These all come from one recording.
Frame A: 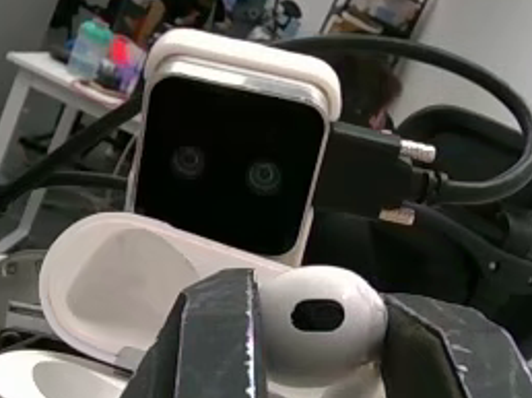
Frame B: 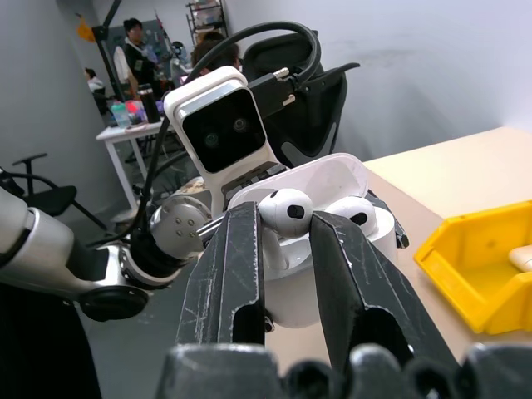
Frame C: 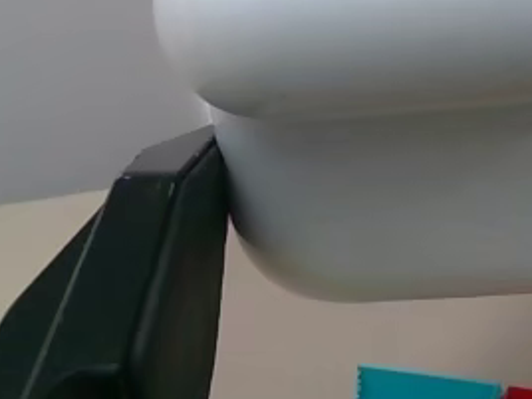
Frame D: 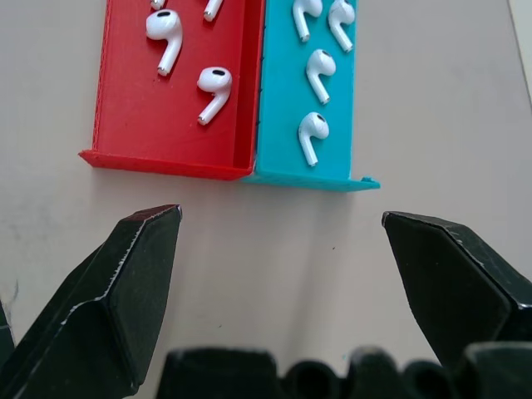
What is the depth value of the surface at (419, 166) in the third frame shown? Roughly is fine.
About 3 in
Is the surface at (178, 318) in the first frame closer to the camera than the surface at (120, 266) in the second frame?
Yep
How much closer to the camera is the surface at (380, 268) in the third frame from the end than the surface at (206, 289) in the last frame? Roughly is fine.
4 in
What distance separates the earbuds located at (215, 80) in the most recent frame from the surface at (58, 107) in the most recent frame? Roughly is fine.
About 3 in
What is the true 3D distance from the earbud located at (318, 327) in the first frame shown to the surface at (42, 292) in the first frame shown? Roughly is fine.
About 3 in
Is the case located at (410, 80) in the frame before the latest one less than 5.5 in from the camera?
Yep
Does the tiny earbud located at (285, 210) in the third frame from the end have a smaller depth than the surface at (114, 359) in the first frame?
Yep
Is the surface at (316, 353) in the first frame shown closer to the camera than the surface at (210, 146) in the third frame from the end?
Yep
